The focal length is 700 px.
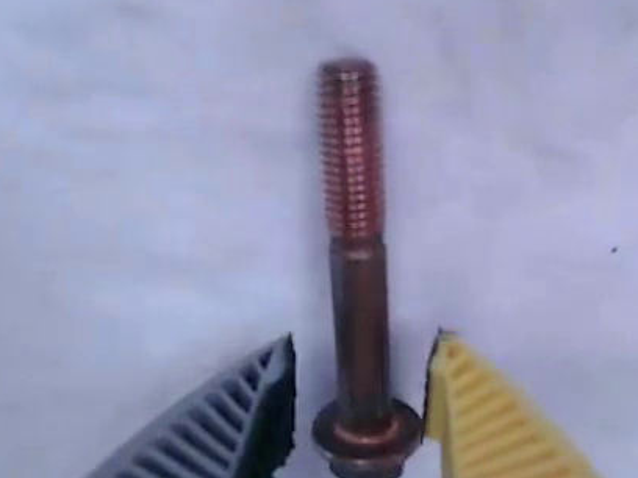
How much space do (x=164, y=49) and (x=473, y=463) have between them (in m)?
0.08

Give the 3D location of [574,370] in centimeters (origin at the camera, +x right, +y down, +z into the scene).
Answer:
(5.2, 2.7, 14.2)

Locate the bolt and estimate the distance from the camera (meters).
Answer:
[355,260], 0.114 meters

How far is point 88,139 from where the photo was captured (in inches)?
4.99

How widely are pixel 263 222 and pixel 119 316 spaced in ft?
0.12

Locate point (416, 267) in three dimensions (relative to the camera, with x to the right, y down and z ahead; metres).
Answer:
(0.019, 0.006, 0.134)

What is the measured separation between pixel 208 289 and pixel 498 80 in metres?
0.07

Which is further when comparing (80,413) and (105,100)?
(80,413)

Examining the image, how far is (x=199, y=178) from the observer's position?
0.13 metres

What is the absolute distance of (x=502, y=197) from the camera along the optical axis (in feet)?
0.42

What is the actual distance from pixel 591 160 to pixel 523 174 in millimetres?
12

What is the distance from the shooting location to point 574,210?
129 mm

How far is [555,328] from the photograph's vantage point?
0.14m

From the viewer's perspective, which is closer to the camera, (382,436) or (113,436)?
(382,436)

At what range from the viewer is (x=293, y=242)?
0.437ft

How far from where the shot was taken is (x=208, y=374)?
145 millimetres

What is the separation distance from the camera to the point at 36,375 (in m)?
0.15
